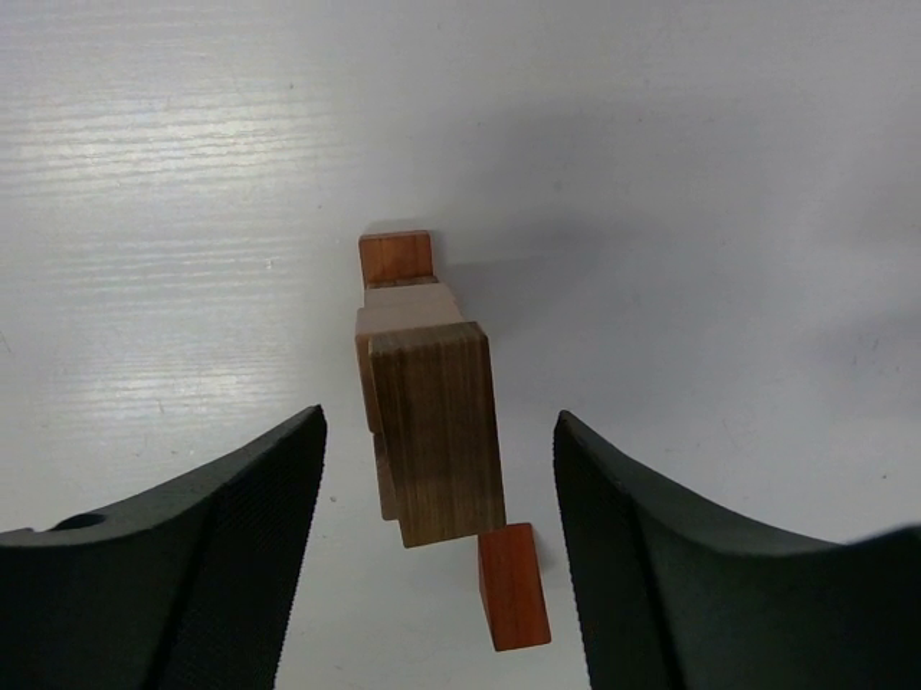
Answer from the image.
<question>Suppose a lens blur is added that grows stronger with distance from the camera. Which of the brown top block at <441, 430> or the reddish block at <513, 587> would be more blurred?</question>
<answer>the reddish block</answer>
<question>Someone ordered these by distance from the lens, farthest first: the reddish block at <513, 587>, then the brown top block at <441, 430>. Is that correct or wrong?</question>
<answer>correct</answer>
